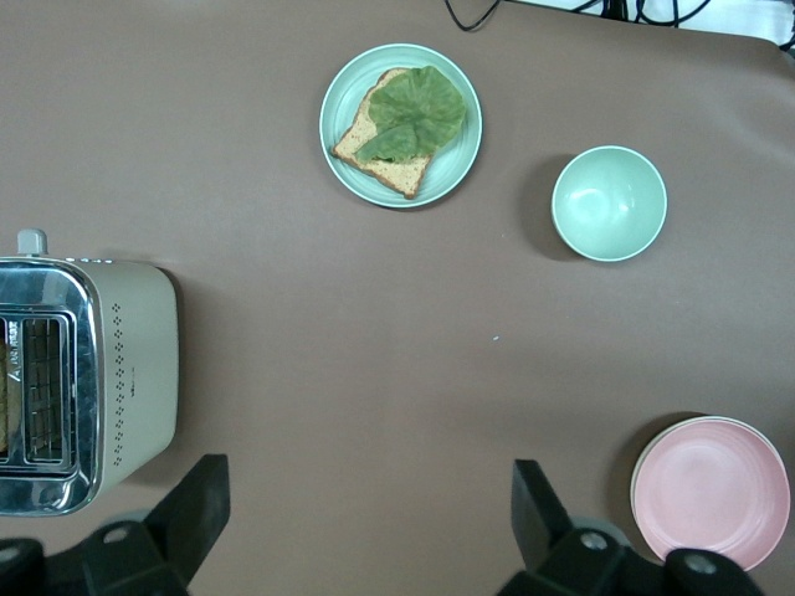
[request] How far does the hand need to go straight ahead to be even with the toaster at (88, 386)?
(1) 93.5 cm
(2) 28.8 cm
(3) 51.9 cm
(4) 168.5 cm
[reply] (2) 28.8 cm
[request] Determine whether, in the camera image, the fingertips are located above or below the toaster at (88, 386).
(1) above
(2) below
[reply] (2) below
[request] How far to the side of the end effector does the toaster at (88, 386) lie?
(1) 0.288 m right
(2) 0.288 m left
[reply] (2) 0.288 m left
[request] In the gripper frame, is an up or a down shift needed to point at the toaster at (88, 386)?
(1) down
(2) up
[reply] (1) down
